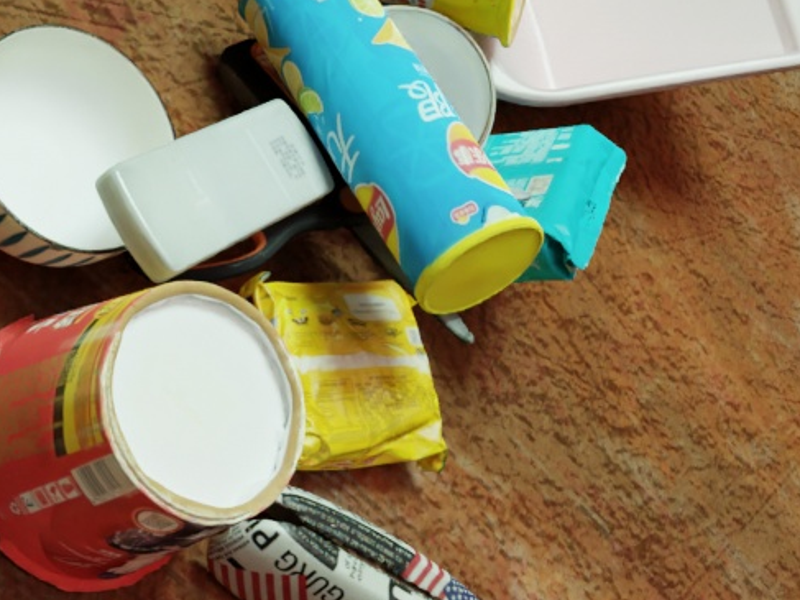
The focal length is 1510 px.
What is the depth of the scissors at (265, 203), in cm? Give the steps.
Edge pixels: (239, 43), (411, 293)
Actual span across the view ≈ 16.4 cm
Span in the image = √((411 − 239)² + (293 − 43)²) = 303 px
Depth = focal length × actual span ÷ span in the image = 1510 × 16.4 ÷ 303 = 81.7 cm
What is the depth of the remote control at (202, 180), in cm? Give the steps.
Edge pixels: (117, 234), (310, 131)
Actual span across the view ≈ 10.7 cm
Span in the image = √((310 − 117)² + (234 − 131)²) = 219 px
Depth = focal length × actual span ÷ span in the image = 1510 × 10.7 ÷ 219 = 73.8 cm
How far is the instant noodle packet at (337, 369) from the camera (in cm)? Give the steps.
Edge pixels: (246, 286), (442, 467)
Actual span across the view ≈ 14.5 cm
Span in the image = √((442 − 246)² + (467 − 286)²) = 267 px
Depth = focal length × actual span ÷ span in the image = 1510 × 14.5 ÷ 267 = 82.0 cm
